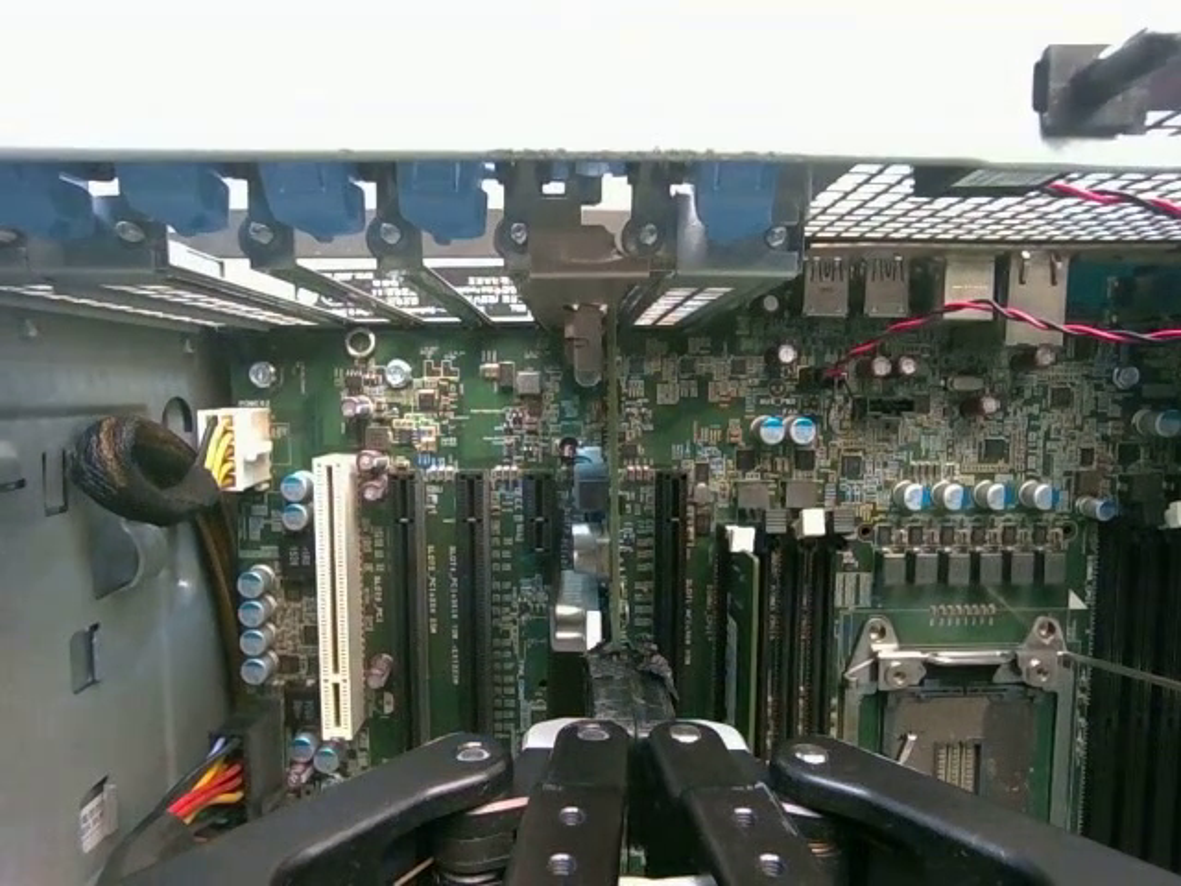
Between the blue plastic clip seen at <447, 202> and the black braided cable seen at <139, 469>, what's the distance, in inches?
around 4.5 inches
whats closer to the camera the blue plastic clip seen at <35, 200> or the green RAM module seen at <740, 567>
the blue plastic clip
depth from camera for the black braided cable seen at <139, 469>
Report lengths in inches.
around 6.6 inches
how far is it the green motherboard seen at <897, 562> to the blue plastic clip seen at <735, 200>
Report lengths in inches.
around 6.3 inches
